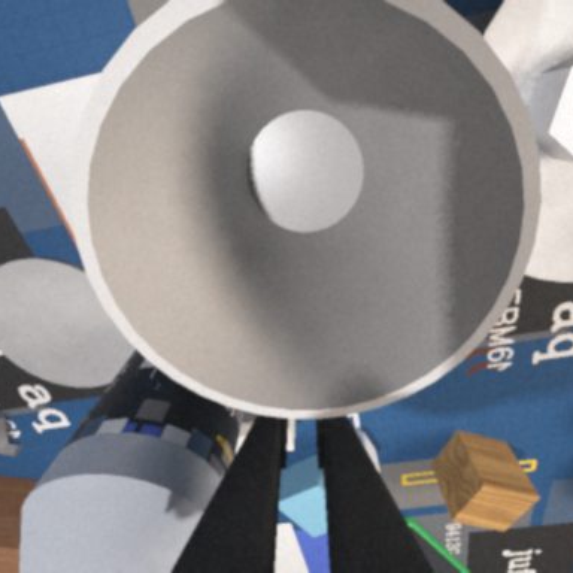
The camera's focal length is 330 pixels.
lateral correction for the coaster at pixel x=52, y=323 - left
the bottle at pixel x=130, y=478 left/right of gripper - left
the cube at pixel x=482, y=482 left/right from fingers - right: 116 millimetres
offset to the block at pixel x=305, y=496, gripper frame - right: 2 millimetres / down: 149 millimetres / forward: 55 millimetres
in-hand camera vertical offset from the gripper's centerline to the cube at pixel x=482, y=482 - down: 109 millimetres
the hex key at pixel x=2, y=436 left-right relation to gripper - left
